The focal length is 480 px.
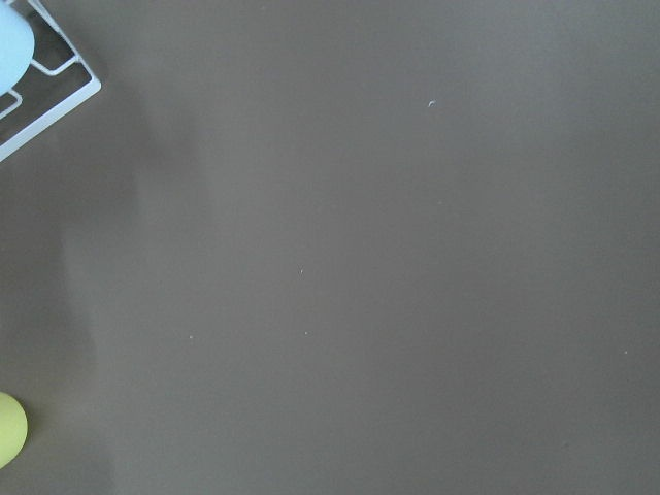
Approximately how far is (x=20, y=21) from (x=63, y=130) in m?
0.093

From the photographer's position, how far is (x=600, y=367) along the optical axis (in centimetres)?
38.0

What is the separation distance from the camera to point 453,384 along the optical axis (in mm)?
377

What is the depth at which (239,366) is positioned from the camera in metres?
0.377

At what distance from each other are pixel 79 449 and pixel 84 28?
346mm

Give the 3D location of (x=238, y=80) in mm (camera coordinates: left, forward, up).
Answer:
(77, 405, 143)

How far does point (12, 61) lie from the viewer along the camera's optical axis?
321 millimetres

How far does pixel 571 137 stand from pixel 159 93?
1.143ft

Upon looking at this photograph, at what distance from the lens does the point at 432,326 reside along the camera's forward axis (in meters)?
0.382

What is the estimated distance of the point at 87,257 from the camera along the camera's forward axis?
1.265 feet

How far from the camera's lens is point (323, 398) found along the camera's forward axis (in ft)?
1.228

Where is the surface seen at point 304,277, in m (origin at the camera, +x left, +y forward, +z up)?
(0.021, 0.386, -0.022)

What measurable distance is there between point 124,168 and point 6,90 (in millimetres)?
96

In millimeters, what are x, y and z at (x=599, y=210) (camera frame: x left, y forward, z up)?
(-222, 395, 33)

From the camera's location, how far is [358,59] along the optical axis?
0.409 m

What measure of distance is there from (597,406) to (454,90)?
0.922 feet

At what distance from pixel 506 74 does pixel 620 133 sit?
0.107 metres

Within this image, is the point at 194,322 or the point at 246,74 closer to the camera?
the point at 194,322

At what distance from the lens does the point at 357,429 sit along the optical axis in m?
0.372

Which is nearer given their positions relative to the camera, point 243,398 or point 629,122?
point 243,398

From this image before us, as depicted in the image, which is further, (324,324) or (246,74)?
(246,74)
